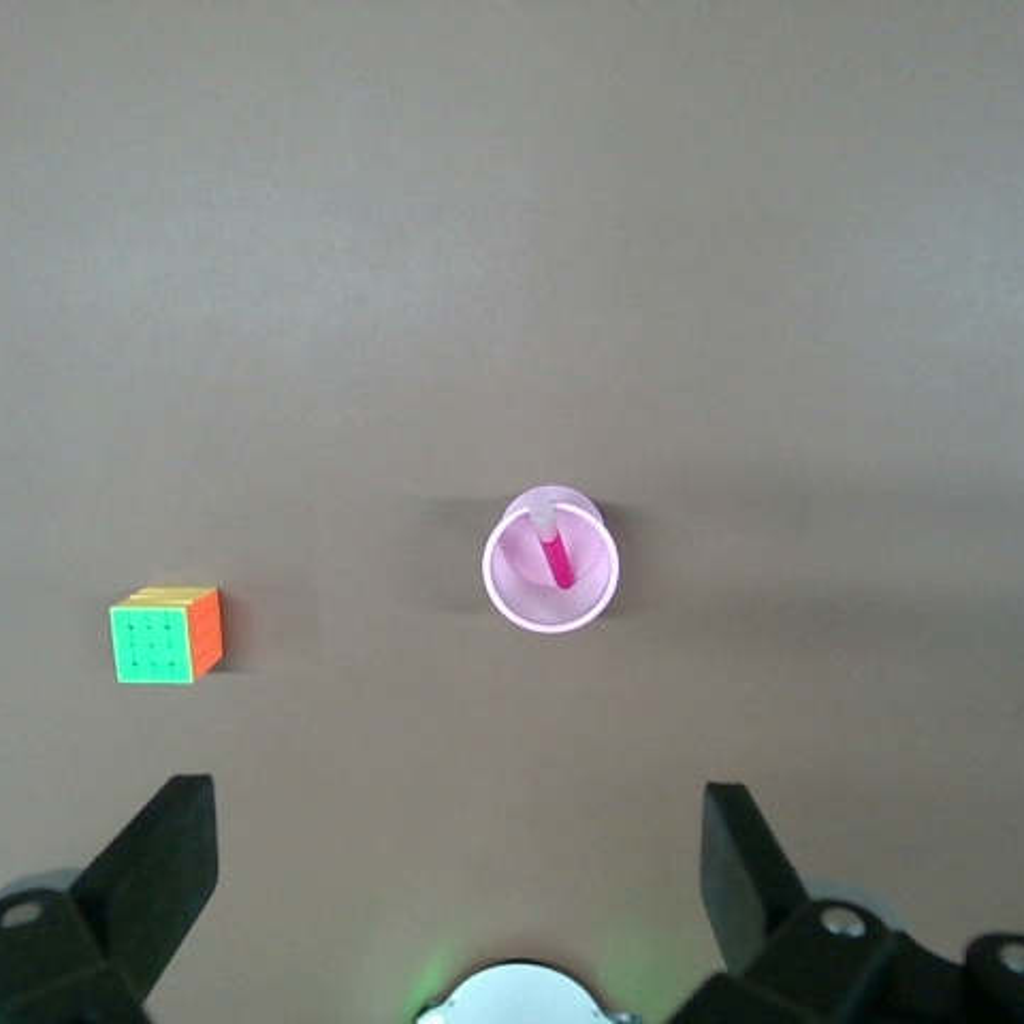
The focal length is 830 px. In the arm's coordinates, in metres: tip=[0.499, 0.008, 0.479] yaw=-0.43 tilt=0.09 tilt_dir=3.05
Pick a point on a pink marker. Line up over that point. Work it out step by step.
Pink marker: at (555, 562)
Spot straight below the gripper: (548, 538)
Error right in the image ≈ 0.005 m
Error up in the image ≈ -0.020 m
Image right, in the arm's axes = (cos(yaw), sin(yaw)) = (cos(-0.43), sin(-0.43)) = (0.909, -0.417)
Image up, in the arm's axes = (-sin(yaw), cos(yaw)) = (0.417, 0.909)
Move = error right * image right + error up * image up = 0.005 * (0.909, -0.417) + (-0.020) * (0.417, 0.909) = (-0.004, -0.020) m
Target = tip + move = (0.499, 0.008) + (-0.004, -0.020) = (0.495, -0.012) m
Length of the move = sqrt((-0.004)^2 + (-0.020)^2) = 0.02040 m
Lined up already (within 0.02 m)? 0.02040 >= 0.02, so no
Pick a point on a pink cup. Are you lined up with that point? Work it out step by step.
Pink cup: at (549, 619)
Spot straight below the gripper: (548, 538)
Error right in the image ≈ 0.001 m
Error up in the image ≈ -0.053 m
Image right, in the arm's axes = (cos(yaw), sin(yaw)) = (cos(-0.43), sin(-0.43)) = (0.909, -0.417)
Image up, in the arm's axes = (-sin(yaw), cos(yaw)) = (0.417, 0.909)
Move = error right * image right + error up * image up = 0.001 * (0.909, -0.417) + (-0.053) * (0.417, 0.909) = (-0.021, -0.049) m
Target = tip + move = (0.499, 0.008) + (-0.021, -0.049) = (0.478, -0.041) m
Length of the move = sqrt((-0.021)^2 + (-0.049)^2) = 0.053 m
Lined up (within 0.02 m)? 0.053 >= 0.02, so no
